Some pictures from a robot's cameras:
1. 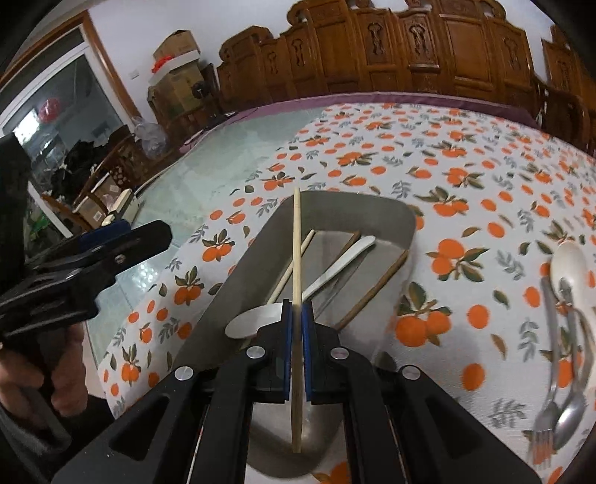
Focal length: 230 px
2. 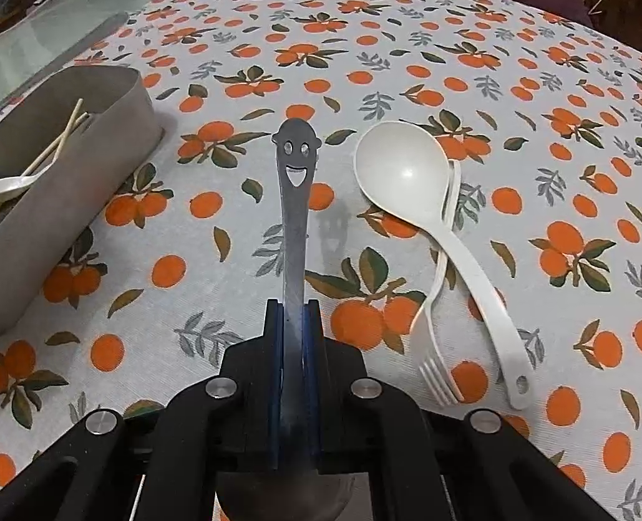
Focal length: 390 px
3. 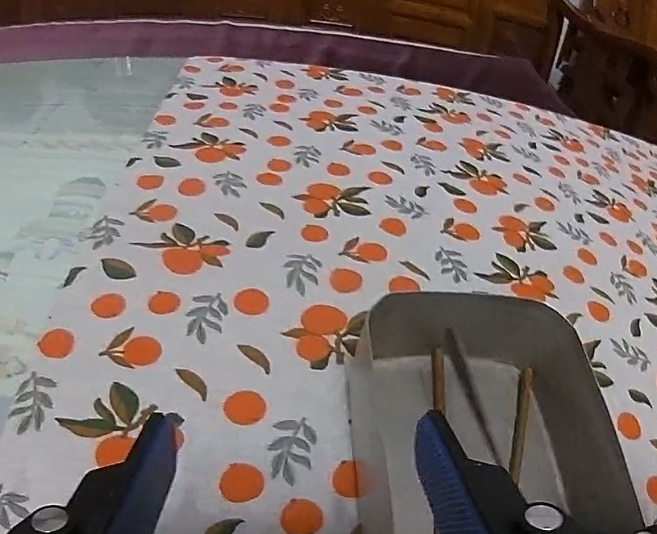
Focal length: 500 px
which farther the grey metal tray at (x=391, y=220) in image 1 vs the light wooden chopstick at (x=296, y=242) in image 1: the grey metal tray
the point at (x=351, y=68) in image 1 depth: 90.6 centimetres
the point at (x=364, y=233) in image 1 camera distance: 21.7 centimetres
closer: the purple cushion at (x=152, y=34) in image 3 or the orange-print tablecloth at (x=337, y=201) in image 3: the orange-print tablecloth
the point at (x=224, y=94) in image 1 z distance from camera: 149.9 centimetres
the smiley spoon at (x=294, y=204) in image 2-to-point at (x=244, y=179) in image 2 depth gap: 8.9 centimetres
